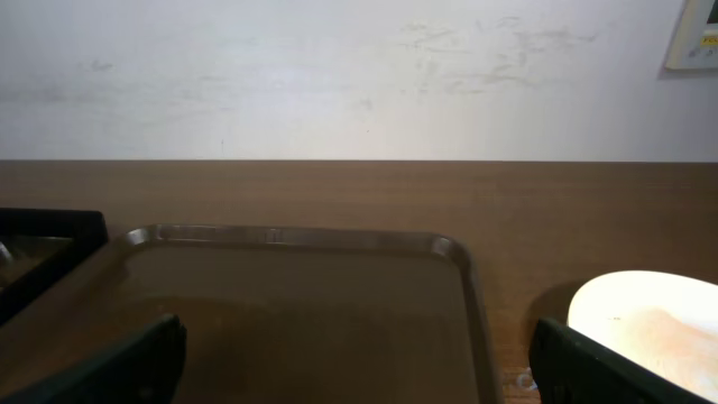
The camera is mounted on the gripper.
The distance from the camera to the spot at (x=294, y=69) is 0.580 meters.
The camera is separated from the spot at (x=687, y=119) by 0.544 meters.
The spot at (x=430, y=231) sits 0.438 meters from the camera.
